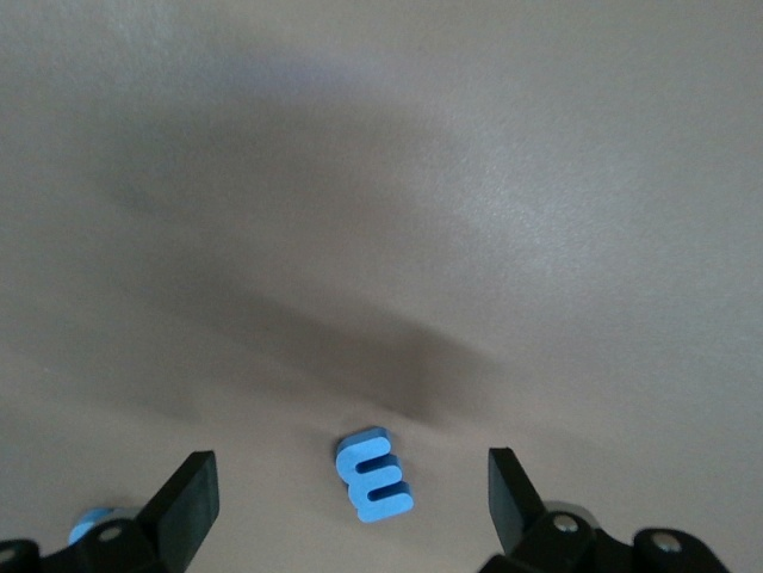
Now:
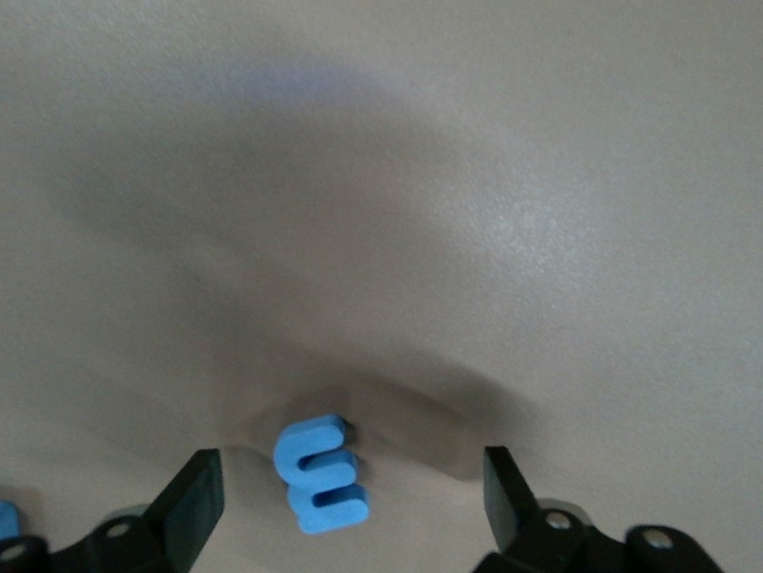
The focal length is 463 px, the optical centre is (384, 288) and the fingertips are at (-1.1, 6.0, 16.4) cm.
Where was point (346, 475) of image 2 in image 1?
[394, 475]
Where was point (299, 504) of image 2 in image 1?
[358, 499]
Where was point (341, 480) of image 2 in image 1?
[390, 479]
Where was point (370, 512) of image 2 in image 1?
[414, 502]
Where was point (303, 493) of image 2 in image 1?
[360, 491]
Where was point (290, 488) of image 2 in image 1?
[350, 488]
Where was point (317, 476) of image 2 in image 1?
[371, 477]
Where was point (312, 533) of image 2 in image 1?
[369, 521]
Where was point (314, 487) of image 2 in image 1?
[369, 486]
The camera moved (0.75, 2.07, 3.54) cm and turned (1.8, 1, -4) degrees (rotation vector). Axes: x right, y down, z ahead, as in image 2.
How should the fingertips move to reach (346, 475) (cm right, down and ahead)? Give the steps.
In image 1: (394, 475)
Lens distortion: small
Without the rotation = (394, 475) rotated by (-1.8, -1, 4) degrees = (372, 492)
Shift in x = 372 − 346 = 26 px
Pixels from centre = 372 − 384 = -12 px
Depth = (focal length × move right − pixels from centre × move ahead) / shift = (463 × 0.75 − (-12) × 3.54) / 26 = (347.25 − (-42.48)) / 26 = 389.73 / 26 = 15.0 cm
Right of the camera = (x − centre x) × depth / focal length = (346 − 384) × 15.0 / 463 = -1.2 cm
Down from the camera = (y − centre y) × depth / focal length = (475 − 288) × 15.0 / 463 = 6.1 cm
Offset = (right, down, depth) − fingertips = (-1.2, 6.1, 15.0) − (-1.1, 6.0, 16.4) = (-0.1, 0.1, -1.4) cm
If I closed now, would that point be between the fingertips? yes
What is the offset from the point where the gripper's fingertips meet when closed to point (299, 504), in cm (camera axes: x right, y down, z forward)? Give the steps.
In image 1: (358, 499)
Lens distortion: small
Without the rotation = (358, 499) rotated by (-1.8, -1, 4) degrees = (334, 514)
Shift in x = 334 − 299 = 35 px
Pixels from centre = 334 − 384 = -50 px
Depth = (focal length × move right − pixels from centre × move ahead) / shift = (463 × 0.75 − (-50) × 3.54) / 35 = (347.25 − (-177)) / 35 = 524.25 / 35 = 15.0 cm
Right of the camera = (x − centre x) × depth / focal length = (299 − 384) × 15.0 / 463 = -2.8 cm
Down from the camera = (y − centre y) × depth / focal length = (504 − 288) × 15.0 / 463 = 7.0 cm
Offset = (right, down, depth) − fingertips = (-2.8, 7.0, 15.0) − (-1.1, 6.0, 16.4) = (-1.7, 1.0, -1.4) cm
If I closed now, would that point be between the fingertips? yes
